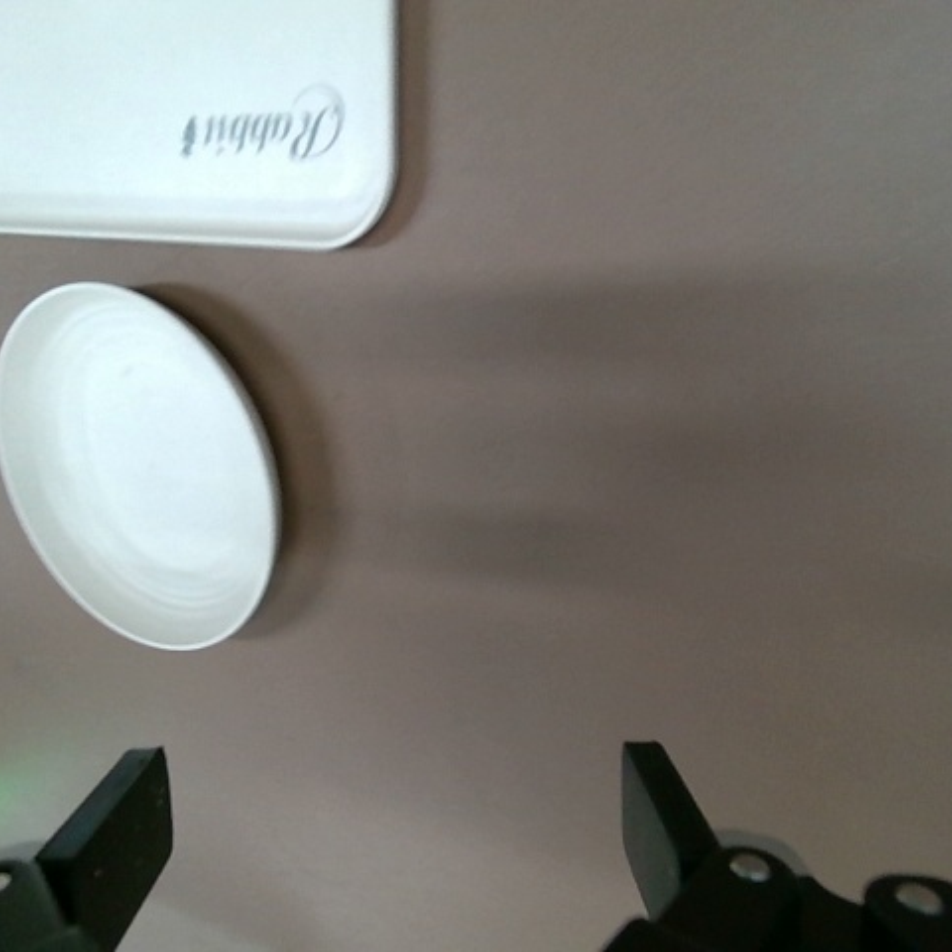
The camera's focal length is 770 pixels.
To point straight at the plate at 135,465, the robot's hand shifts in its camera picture up.
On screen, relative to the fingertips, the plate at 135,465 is higher.
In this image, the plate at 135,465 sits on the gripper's left.
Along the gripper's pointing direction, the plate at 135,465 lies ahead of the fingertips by 26.8 cm.
